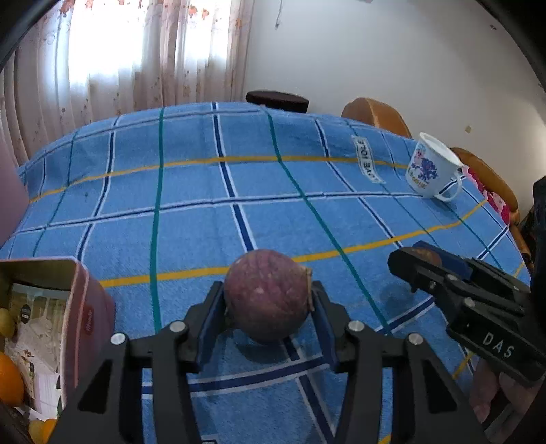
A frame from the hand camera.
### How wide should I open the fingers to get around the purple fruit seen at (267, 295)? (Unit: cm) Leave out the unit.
4.4

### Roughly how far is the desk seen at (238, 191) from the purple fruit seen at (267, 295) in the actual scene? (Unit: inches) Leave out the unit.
5.8

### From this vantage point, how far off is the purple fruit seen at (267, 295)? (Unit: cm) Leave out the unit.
9.1

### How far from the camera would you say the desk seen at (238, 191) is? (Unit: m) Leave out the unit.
0.216

